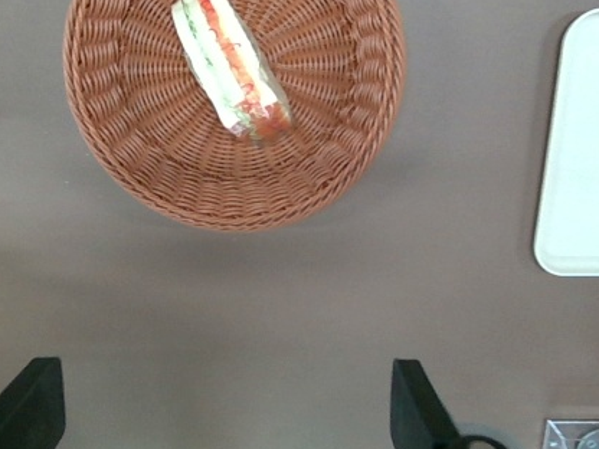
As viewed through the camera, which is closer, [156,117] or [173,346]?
[156,117]

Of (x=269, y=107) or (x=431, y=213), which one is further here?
(x=431, y=213)

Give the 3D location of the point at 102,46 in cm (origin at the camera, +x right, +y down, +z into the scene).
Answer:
(-17.3, -15.6, 47.3)

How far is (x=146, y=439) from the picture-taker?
64.8 centimetres

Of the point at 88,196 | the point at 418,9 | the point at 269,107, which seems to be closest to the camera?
the point at 269,107

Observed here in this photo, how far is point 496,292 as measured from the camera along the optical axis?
1.996 feet

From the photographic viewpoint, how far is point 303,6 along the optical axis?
0.49 meters

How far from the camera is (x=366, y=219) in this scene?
0.57 metres

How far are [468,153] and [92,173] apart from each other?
1.229 feet

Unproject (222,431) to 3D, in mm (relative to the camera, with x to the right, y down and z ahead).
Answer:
(-89, 235, 648)

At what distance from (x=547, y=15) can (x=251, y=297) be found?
40.1cm

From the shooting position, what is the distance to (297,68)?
1.688ft

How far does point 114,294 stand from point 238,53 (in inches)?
11.98

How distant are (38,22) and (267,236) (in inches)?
11.86

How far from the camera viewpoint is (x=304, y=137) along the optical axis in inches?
20.94

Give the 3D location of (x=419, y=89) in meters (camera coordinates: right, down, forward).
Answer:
(0.115, -0.130, 0.536)

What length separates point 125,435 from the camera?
2.116 feet

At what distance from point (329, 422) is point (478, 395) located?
0.17m

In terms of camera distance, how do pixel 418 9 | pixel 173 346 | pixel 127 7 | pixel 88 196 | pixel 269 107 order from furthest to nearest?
pixel 173 346 > pixel 88 196 > pixel 418 9 > pixel 127 7 > pixel 269 107

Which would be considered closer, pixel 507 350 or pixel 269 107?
pixel 269 107

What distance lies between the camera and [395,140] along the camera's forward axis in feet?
1.81

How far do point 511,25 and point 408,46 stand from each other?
9.9 cm

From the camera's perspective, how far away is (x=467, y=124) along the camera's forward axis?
0.55 metres
